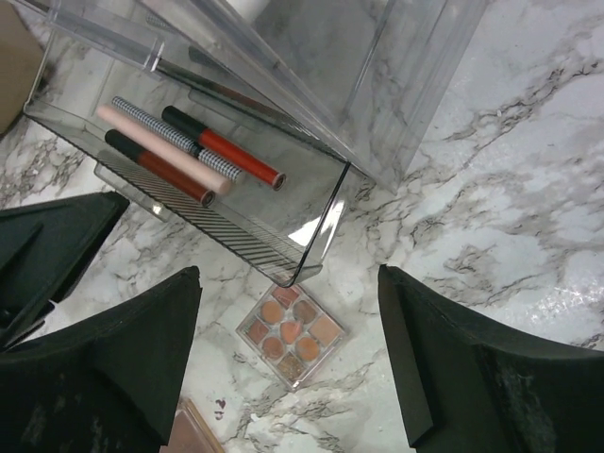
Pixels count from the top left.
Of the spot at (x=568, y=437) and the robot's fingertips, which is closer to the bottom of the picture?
The spot at (x=568, y=437)
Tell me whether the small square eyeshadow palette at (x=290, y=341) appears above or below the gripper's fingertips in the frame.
Below
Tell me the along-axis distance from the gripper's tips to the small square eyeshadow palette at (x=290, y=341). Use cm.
Approx. 4.2 centimetres
